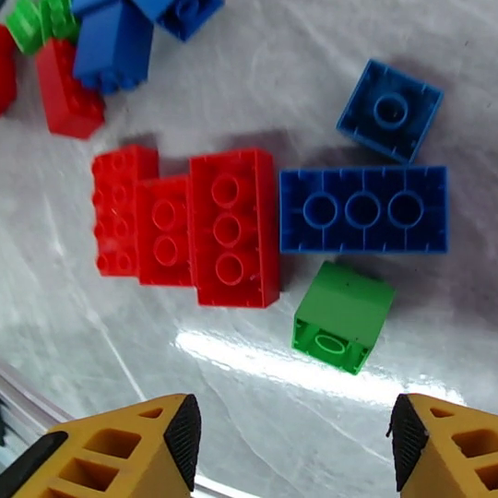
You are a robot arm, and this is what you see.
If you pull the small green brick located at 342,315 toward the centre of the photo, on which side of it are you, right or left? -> left
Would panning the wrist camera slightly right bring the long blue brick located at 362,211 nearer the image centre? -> yes
